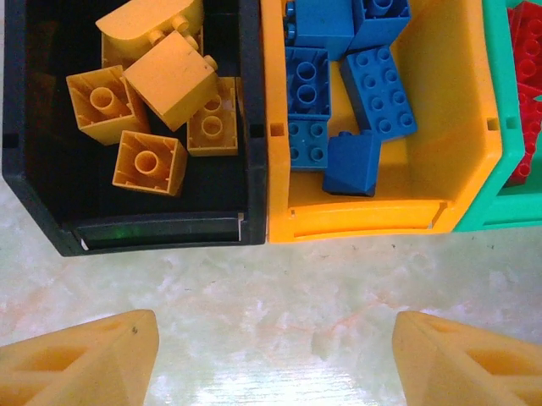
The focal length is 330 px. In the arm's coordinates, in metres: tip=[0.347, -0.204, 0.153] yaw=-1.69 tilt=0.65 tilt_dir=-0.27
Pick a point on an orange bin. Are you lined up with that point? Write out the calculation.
Orange bin: at (364, 216)
Going straight down, the gripper lands at: (253, 270)
Offset right in the picture ≈ 0.064 m
Offset up in the picture ≈ 0.035 m
Picture right, in the arm's axes = (cos(yaw), sin(yaw)) = (cos(-1.69), sin(-1.69)) = (-0.119, -0.993)
Picture up, in the arm's axes = (-sin(yaw), cos(yaw)) = (0.993, -0.119)
Move = offset right · picture right + offset up · picture up = 0.064 · (-0.119, -0.993) + 0.035 · (0.993, -0.119) = (0.027, -0.068) m
Target = tip + move = (0.347, -0.204) + (0.027, -0.068) = (0.374, -0.272) m
Distance to move = √(0.027² + (-0.068)²) = 0.073 m
Lined up (within 0.02 m)? 0.073 ≥ 0.02, so no
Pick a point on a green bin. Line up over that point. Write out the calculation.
Green bin: at (500, 211)
Going straight down, the gripper lands at: (253, 270)
Offset right in the picture ≈ 0.152 m
Offset up in the picture ≈ 0.039 m
Picture right, in the arm's axes = (cos(yaw), sin(yaw)) = (cos(-1.69), sin(-1.69)) = (-0.119, -0.993)
Picture up, in the arm's axes = (-sin(yaw), cos(yaw)) = (0.993, -0.119)
Move = offset right · picture right + offset up · picture up = 0.152 · (-0.119, -0.993) + 0.039 · (0.993, -0.119) = (0.021, -0.156) m
Target = tip + move = (0.347, -0.204) + (0.021, -0.156) = (0.368, -0.360) m
Distance to move = √(0.021² + (-0.156)²) = 0.157 m
Already lined up (within 0.02 m)? 0.157 ≥ 0.02, so no
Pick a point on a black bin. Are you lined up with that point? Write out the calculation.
Black bin: at (51, 228)
Going straight down, the gripper lands at: (253, 270)
Offset right in the picture ≈ -0.110 m
Offset up in the picture ≈ 0.024 m
Picture right, in the arm's axes = (cos(yaw), sin(yaw)) = (cos(-1.69), sin(-1.69)) = (-0.119, -0.993)
Picture up, in the arm's axes = (-sin(yaw), cos(yaw)) = (0.993, -0.119)
Move = offset right · picture right + offset up · picture up = -0.110 · (-0.119, -0.993) + 0.024 · (0.993, -0.119) = (0.037, 0.106) m
Target = tip + move = (0.347, -0.204) + (0.037, 0.106) = (0.384, -0.098) m
Distance to move = √(0.037² + 0.106²) = 0.112 m
Lined up (within 0.02 m)? 0.112 ≥ 0.02, so no
